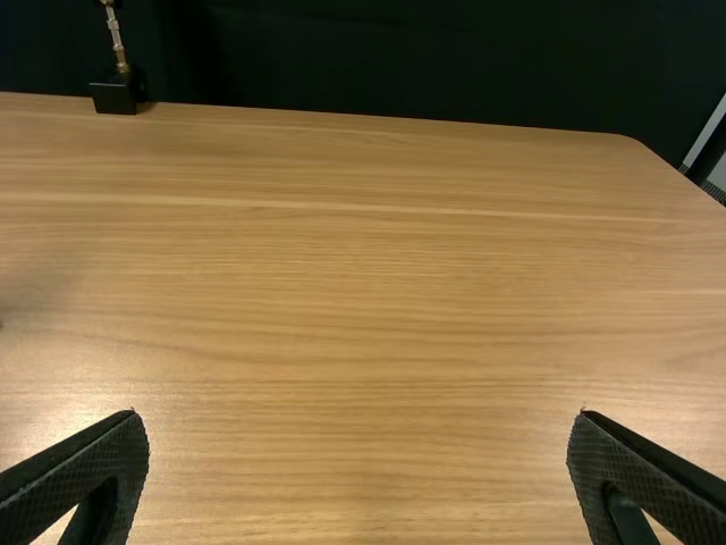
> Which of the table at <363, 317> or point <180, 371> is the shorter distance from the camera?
point <180, 371>
